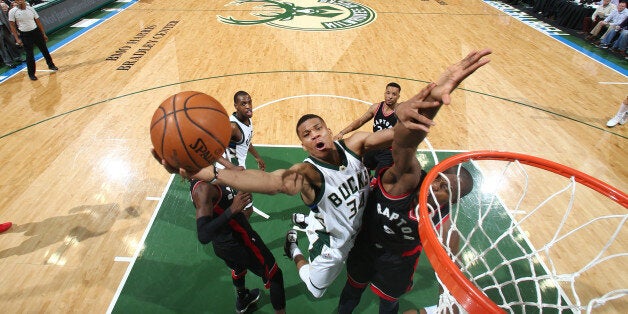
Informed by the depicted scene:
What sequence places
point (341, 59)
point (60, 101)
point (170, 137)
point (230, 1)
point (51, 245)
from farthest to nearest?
point (230, 1), point (341, 59), point (60, 101), point (51, 245), point (170, 137)

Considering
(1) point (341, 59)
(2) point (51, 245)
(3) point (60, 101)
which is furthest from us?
(1) point (341, 59)

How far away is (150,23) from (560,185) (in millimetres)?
12187

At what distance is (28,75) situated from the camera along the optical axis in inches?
326

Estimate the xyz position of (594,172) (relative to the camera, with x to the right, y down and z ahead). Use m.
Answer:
(4.39, 0.24, 5.60)

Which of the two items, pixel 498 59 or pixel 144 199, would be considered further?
pixel 498 59

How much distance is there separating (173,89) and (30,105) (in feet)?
8.94

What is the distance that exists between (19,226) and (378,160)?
450 cm

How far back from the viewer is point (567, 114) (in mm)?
7293

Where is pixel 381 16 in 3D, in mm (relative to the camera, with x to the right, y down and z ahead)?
(2516, -5236, 13352)

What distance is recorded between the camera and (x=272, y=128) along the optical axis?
6527 mm

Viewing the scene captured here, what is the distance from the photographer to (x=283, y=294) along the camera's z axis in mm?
3238

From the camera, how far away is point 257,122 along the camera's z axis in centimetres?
668

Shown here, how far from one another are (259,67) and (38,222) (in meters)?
5.80

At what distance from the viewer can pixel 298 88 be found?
26.1ft

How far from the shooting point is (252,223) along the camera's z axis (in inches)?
175

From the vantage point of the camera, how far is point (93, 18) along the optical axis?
12352 mm

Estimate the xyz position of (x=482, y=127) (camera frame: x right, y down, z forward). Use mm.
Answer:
(3178, -556, 6758)

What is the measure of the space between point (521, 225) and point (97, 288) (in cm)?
502

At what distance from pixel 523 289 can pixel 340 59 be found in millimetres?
7224

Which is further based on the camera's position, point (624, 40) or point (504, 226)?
point (624, 40)

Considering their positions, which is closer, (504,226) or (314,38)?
(504,226)

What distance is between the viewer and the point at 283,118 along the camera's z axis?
6.85 meters
